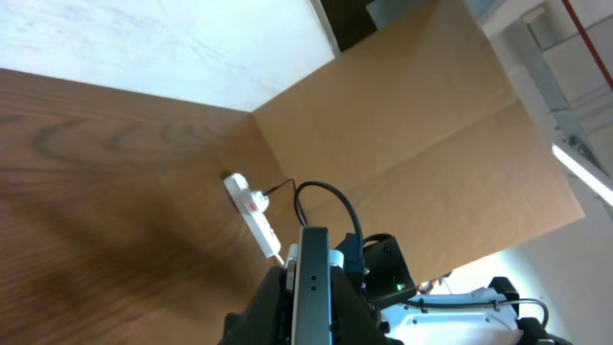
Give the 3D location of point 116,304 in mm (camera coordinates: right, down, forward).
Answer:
(-220, 150, 352)

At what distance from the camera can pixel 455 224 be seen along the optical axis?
100.7 centimetres

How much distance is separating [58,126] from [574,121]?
11.742 ft

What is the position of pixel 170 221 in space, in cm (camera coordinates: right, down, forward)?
(-22.2, 7.9, 49.9)

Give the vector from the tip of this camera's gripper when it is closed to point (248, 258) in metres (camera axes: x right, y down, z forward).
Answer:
(-0.126, 0.145, 0.557)

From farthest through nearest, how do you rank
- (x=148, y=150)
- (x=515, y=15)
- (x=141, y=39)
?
(x=515, y=15) > (x=148, y=150) > (x=141, y=39)

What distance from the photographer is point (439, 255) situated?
1029 mm

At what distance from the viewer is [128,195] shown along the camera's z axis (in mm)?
447

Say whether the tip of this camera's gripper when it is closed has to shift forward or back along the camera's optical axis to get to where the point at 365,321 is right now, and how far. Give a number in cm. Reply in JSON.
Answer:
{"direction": "back", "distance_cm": 3.2}

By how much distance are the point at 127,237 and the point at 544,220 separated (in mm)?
1100

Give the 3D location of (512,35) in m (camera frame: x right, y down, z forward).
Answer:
(1.999, -1.341, 3.019)

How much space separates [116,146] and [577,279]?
4.11 m

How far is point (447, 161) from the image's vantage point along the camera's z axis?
0.99 meters

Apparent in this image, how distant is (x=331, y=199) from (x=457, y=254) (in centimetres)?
44.9

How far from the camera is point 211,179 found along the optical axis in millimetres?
671

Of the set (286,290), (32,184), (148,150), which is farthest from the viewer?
(148,150)

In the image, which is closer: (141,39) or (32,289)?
(32,289)

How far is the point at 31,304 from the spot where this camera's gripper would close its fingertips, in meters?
0.33

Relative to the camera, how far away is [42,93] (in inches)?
15.84

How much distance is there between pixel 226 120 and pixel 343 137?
394 millimetres

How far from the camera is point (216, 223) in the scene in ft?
2.01

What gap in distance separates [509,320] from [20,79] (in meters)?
0.67

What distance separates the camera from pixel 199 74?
25.79 inches

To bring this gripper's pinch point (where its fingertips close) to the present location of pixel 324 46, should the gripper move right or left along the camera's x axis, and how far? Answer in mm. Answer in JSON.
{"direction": "right", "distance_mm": 45}

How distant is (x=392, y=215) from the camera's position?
1056mm

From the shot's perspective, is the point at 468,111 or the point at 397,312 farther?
the point at 468,111

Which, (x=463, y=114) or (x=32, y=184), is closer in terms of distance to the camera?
(x=32, y=184)
